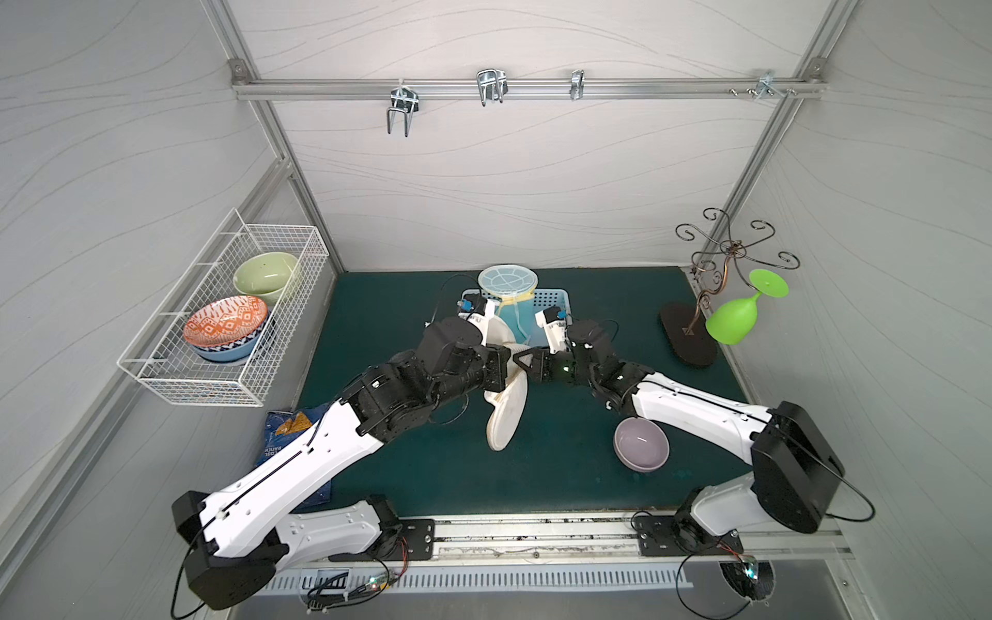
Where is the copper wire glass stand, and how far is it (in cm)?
(689, 332), 105.6 cm
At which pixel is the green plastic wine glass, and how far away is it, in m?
(733, 320), 0.815 m
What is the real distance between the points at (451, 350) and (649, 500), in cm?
65.8
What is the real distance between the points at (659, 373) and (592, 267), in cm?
70.7
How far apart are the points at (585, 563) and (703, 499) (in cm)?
26.8
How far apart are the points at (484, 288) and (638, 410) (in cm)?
57.6
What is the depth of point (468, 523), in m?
0.780
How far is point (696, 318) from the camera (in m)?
1.011
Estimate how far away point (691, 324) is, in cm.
103.5
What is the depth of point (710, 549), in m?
0.737
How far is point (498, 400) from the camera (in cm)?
66.9
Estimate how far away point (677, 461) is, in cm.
78.9
